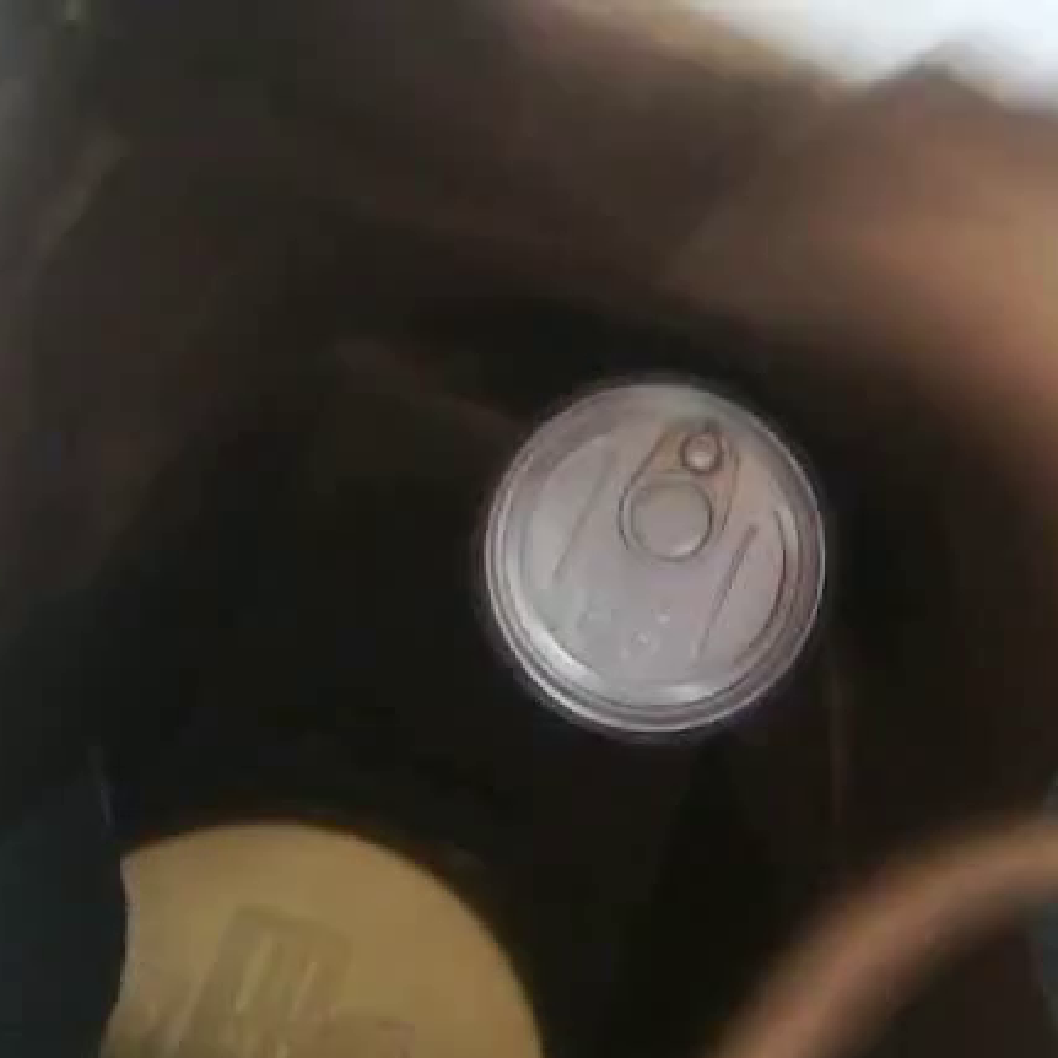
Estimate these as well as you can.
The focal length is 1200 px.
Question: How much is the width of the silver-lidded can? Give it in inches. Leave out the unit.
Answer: 2.7

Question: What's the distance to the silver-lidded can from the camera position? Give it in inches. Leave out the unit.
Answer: 9.5

